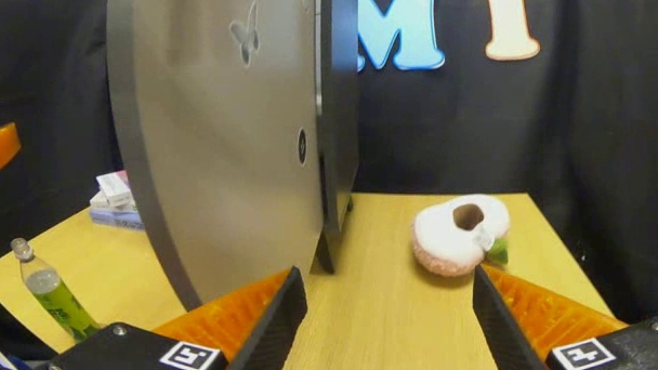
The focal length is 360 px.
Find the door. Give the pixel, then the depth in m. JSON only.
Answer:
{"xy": [214, 98], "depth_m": 0.168}

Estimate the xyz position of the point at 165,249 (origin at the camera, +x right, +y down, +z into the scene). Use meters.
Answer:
(-0.073, 0.035, 0.141)

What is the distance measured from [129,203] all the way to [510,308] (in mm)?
726

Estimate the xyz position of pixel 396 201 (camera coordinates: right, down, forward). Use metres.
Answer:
(0.157, 0.047, 0.809)

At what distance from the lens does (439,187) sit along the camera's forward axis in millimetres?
921

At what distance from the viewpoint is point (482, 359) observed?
0.375 metres

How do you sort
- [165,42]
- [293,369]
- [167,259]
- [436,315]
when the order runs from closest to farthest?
[165,42]
[167,259]
[293,369]
[436,315]

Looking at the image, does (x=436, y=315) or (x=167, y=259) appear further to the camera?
(x=436, y=315)

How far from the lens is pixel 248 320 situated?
11.7cm

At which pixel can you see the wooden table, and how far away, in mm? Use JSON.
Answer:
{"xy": [387, 348], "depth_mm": 421}

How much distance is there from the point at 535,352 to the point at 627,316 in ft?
3.289

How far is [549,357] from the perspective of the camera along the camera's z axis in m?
0.073

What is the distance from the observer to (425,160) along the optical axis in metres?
0.898

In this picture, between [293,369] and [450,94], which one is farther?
[450,94]

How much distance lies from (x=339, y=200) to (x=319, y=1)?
0.324m

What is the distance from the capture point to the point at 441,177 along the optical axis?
0.911m

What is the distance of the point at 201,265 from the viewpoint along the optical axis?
164 millimetres

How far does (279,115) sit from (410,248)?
445 mm

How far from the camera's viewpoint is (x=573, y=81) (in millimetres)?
747

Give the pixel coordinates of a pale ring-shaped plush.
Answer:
[460,235]
